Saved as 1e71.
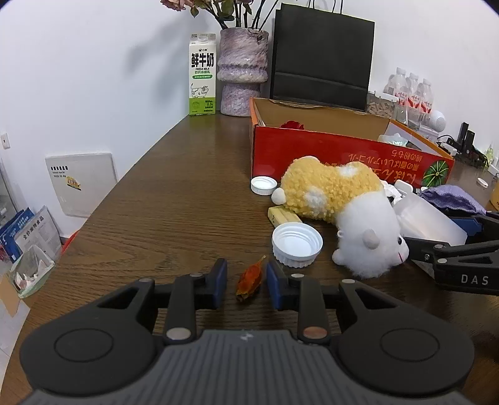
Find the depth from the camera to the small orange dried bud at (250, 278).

Its depth is about 15.6 centimeters.

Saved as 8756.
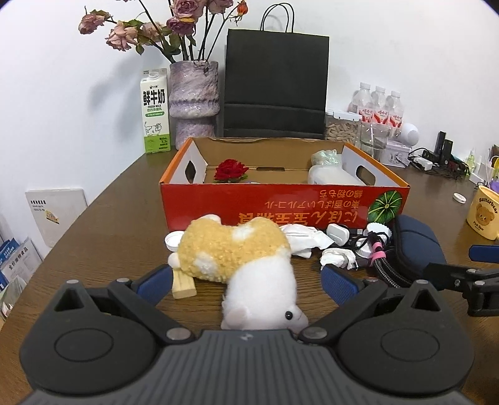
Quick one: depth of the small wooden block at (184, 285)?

The depth is 19.9 centimeters.

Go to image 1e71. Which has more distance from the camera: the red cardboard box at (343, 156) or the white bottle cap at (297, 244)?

The red cardboard box is farther.

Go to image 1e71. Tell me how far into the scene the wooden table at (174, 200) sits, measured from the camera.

Roughly 25.0 centimeters.

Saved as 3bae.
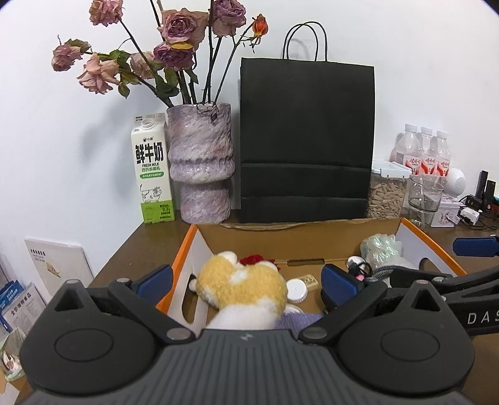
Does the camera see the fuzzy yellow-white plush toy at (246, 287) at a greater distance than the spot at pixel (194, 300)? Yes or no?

No

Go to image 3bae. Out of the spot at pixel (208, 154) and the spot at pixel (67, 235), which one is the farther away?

The spot at pixel (67, 235), I'd say.

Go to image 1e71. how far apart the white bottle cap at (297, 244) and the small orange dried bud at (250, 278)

Close to 4.8 centimeters.

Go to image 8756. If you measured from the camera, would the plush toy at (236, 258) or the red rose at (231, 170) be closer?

The plush toy.

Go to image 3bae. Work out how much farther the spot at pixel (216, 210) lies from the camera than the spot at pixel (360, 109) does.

Close to 10.7 centimeters.

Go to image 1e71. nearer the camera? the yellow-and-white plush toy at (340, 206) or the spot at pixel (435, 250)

The nearer one is the spot at pixel (435, 250).

